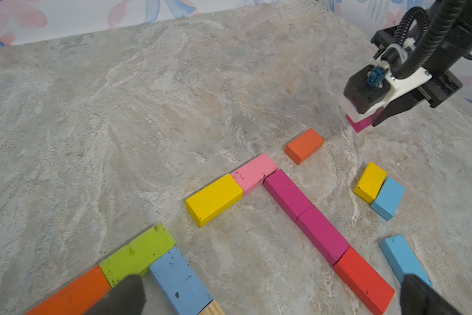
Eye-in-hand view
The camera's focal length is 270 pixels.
What's the left/right, up/down, in/out move that gets the jaws onto the red block @ (373,290)? Round it.
10 centimeters right / 18 centimeters down / 12 centimeters forward
left or right to line up w/ the gripped yellow block @ (215,198)?
left
Looking down the gripper's axis, how far ahead of the tips is the gripped yellow block @ (215,198)? Round it.
18 centimeters
